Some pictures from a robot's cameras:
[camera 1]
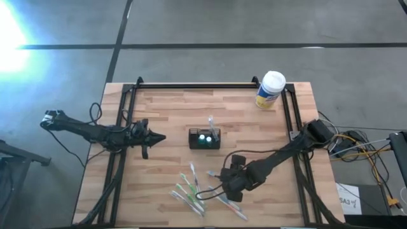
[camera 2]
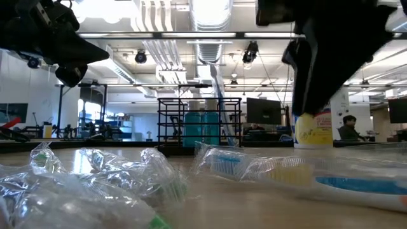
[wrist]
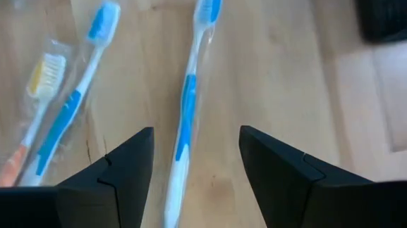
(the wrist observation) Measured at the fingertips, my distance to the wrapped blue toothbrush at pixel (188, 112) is 5.0cm.
